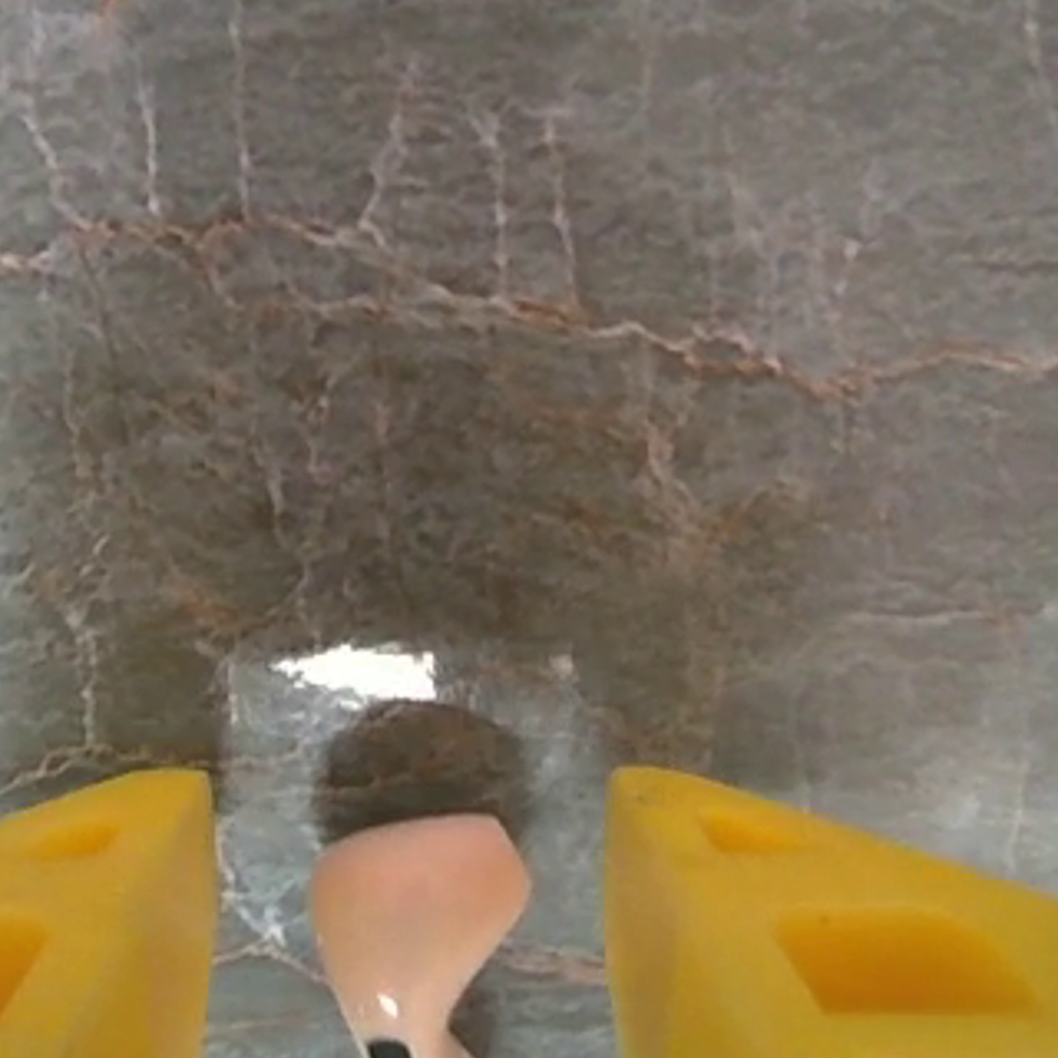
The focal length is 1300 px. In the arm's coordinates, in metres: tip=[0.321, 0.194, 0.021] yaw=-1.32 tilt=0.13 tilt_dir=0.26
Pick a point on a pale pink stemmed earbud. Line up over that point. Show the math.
Pale pink stemmed earbud: pixel (421, 907)
Where the gripper would land: (411, 775)
Gap right in the image ≈ 0.000 m
Gap up in the image ≈ -0.006 m
Image right, in the arm's axes = (cos(yaw), sin(yaw)) = (cos(-1.32), sin(-1.32)) = (0.248, -0.969)
Image up, in the arm's axes = (-sin(yaw), cos(yaw)) = (0.969, 0.248)
Move = gap right * image right + gap up * image up = 0.000 * (0.248, -0.969) + (-0.006) * (0.969, 0.248) = (-0.006, -0.001) m
Goal = tip + move = (0.321, 0.194) + (-0.006, -0.001) = (0.315, 0.193) m
Length of the move = sqrt((-0.006)^2 + (-0.001)^2) = 0.006 m
Lined up to begin with (within 0.02 m)? 0.006 < 0.02, so yes
